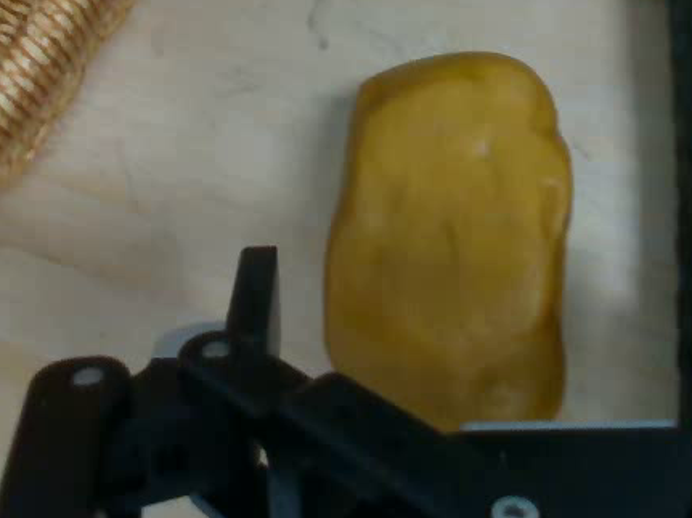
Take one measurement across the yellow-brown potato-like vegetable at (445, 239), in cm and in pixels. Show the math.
Real size: about 5.0 cm
Edges: (332, 235), (564, 245)
Size in the image = sqrt((564 - 332)^2 + (245 - 235)^2) = 232 px
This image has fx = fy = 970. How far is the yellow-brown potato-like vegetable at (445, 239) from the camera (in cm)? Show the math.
Depth = focal length * real size / size in the image = 970 * 5.0 / 232 = 20.9 cm
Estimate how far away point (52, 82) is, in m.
0.199
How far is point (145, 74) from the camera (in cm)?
27.1
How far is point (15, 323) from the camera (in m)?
0.257
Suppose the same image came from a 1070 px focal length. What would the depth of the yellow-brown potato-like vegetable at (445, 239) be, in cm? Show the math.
Depth = focal length * real size / size in the image = 1070 * 5.0 / 232 = 23.1 cm
